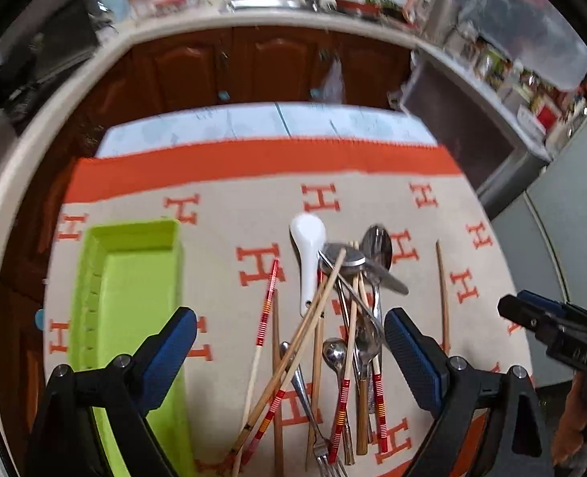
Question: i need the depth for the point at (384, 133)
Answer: 42.1 cm

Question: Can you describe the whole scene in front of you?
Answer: I'm looking down at a table covered with a cloth that has an orange-red border and a pattern of small red motifs. A pile of chopsticks, spoons and other utensils lies in the middle, with a bright green tray to the left. Behind the table are dark wooden cabinets and a cluttered counter, and dark gripper parts show at the edges of the view.

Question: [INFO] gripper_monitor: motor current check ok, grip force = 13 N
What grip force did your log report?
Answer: 13 N

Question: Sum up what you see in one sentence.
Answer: A heap of chopsticks and metal utensils lies on a patterned tablecloth next to a green tray, in what looks like a kitchen.

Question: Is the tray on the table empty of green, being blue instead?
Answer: No, it's green.

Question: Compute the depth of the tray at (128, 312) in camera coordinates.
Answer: 21.1 cm

